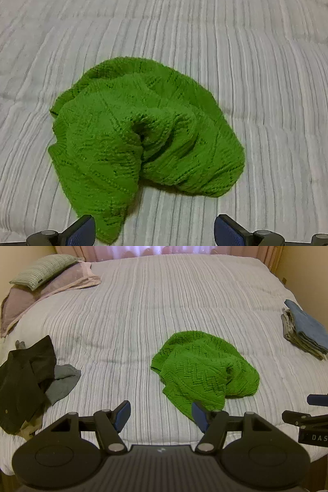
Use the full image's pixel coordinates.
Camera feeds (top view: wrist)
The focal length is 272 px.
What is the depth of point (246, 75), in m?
0.51
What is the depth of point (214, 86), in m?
0.51
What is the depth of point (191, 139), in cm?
39.4
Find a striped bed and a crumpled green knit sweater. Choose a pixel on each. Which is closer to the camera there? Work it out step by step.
Striped bed: pixel (189, 19), depth ≈ 59.8 cm
Crumpled green knit sweater: pixel (145, 135), depth ≈ 37.0 cm
Comparison: 37.0 < 59.8
Closer to the camera: crumpled green knit sweater
